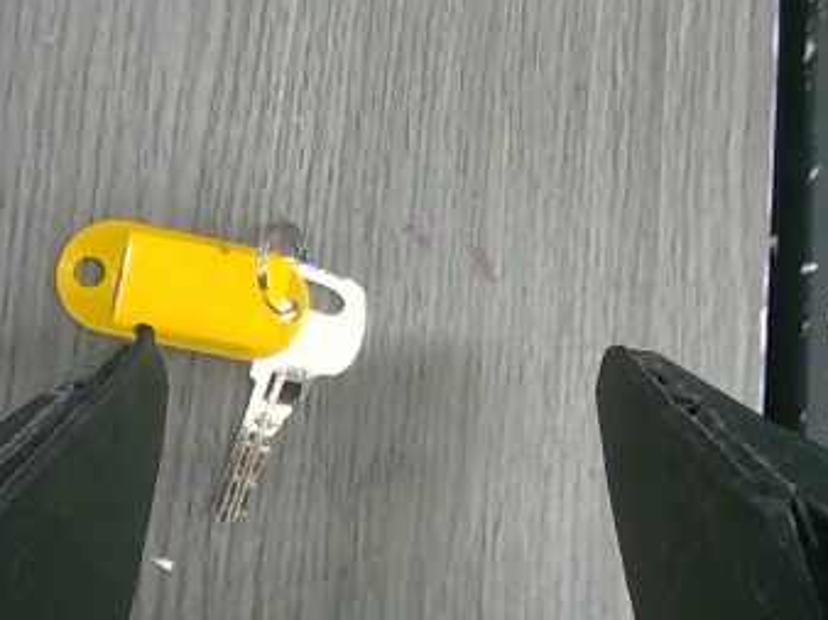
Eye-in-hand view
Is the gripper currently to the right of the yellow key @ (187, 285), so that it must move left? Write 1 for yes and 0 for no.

1

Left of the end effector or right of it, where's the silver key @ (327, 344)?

left

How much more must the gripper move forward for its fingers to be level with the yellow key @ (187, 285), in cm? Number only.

3.2

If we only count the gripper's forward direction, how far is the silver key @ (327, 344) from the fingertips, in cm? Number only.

2.9

